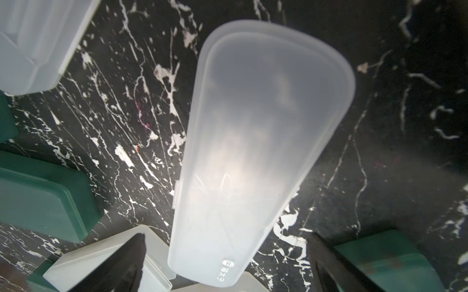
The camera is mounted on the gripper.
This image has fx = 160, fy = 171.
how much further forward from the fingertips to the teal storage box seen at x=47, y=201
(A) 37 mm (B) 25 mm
A
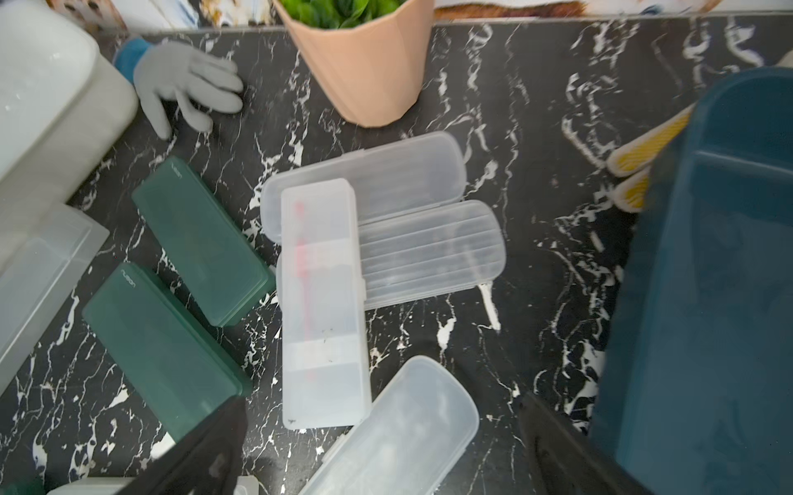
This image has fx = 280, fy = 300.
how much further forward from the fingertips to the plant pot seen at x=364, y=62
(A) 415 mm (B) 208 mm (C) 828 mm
B
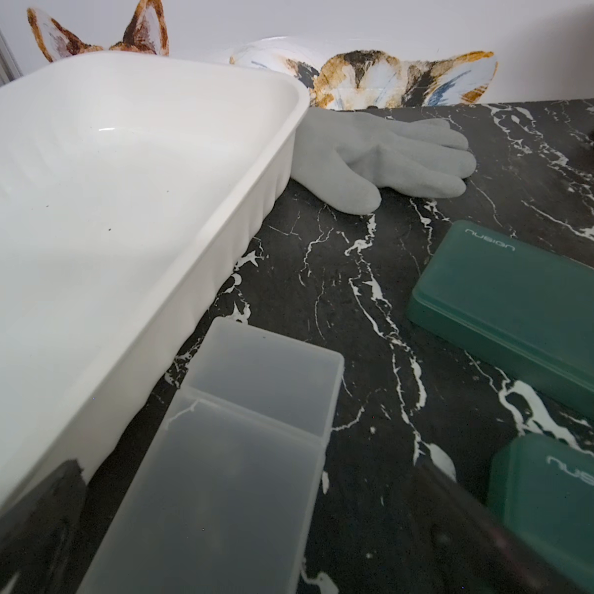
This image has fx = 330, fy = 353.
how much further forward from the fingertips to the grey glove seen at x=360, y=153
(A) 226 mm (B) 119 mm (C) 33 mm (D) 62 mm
A
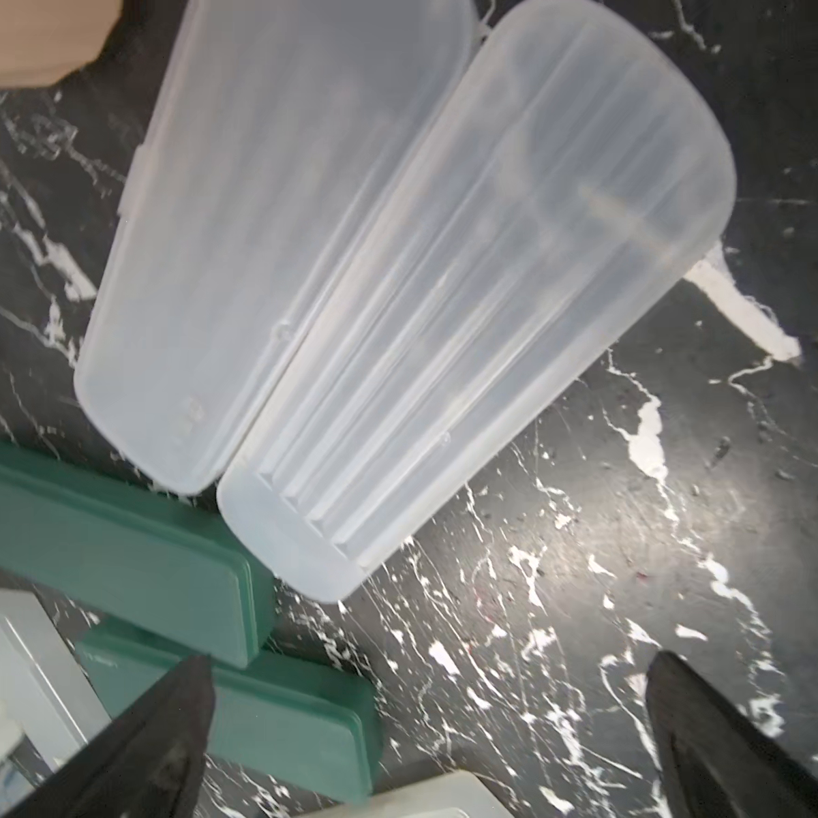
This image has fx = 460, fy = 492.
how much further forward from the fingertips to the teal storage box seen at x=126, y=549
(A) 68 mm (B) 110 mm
B
